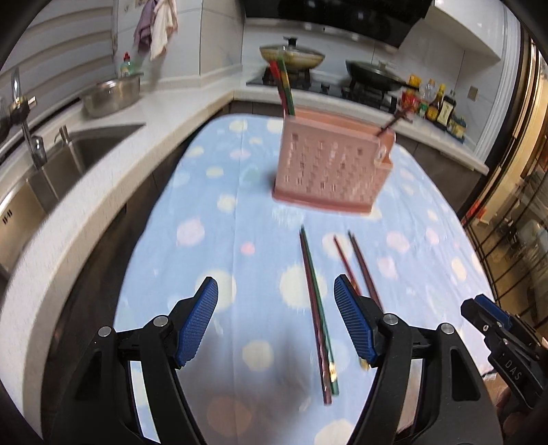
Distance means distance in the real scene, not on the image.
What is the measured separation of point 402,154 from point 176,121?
2.244ft

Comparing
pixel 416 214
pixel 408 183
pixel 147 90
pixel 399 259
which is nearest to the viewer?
pixel 399 259

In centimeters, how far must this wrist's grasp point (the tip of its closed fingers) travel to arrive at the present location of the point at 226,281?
13.5

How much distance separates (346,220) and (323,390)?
0.264 metres

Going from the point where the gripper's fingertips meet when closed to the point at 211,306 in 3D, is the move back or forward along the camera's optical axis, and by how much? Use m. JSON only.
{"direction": "back", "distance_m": 0.021}

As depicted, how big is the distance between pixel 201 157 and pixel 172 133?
0.087m

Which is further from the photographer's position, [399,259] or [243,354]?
[399,259]

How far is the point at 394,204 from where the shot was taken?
1.287ft

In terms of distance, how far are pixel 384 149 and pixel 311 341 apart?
1.034 ft

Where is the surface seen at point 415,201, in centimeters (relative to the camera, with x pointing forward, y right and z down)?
(41.4, 33.1, -4.9)

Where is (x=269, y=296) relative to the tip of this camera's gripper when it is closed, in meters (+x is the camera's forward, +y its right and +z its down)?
(0.110, -0.006, 0.054)

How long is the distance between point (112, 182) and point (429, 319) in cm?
53.0

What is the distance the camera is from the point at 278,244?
0.294 metres

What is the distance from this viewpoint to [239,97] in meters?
0.691

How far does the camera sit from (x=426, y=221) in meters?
0.372

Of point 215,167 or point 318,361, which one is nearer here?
point 318,361

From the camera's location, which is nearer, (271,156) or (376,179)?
(376,179)

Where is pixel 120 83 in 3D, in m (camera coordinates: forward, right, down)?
(0.445, -0.518, -0.465)

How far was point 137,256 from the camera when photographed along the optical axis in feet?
0.822

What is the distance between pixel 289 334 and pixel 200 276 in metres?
0.128

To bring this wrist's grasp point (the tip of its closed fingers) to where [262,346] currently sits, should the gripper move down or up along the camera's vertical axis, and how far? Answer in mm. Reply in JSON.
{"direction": "down", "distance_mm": 100}

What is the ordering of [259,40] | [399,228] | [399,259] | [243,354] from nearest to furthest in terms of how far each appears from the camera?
[243,354]
[399,259]
[399,228]
[259,40]

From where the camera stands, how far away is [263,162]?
0.426 meters

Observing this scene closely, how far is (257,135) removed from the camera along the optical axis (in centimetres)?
51.2

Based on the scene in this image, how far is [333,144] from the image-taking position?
0.875ft

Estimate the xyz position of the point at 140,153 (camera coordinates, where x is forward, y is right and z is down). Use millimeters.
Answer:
(319, -248, -128)

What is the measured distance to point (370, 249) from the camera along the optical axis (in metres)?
0.306
